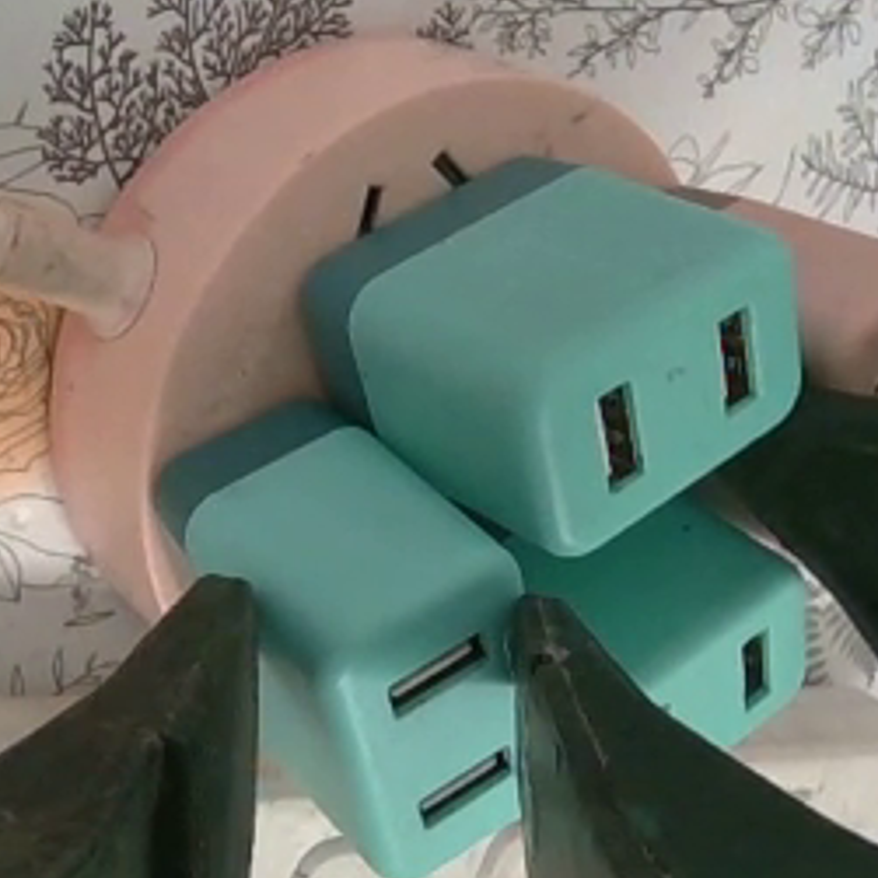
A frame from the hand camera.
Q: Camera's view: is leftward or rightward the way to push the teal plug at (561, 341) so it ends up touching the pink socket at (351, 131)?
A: leftward
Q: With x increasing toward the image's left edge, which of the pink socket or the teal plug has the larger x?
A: the pink socket
